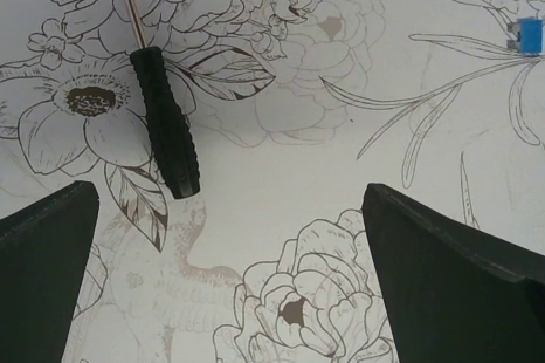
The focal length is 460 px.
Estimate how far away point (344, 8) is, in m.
0.243
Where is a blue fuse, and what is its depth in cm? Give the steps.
Position in the image: (529, 29)
Endpoints: (526, 19), (526, 53)
Span in pixels = 53 − 19 = 34 px
Physical span ≈ 1.9 cm
Distance from the camera = focal length × physical span ÷ span in pixels = 460 × 1.9 ÷ 34 = 25.7 cm
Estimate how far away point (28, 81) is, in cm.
21.8
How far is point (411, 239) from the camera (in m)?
0.110
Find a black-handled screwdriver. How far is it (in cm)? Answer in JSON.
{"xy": [172, 145], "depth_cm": 21.7}
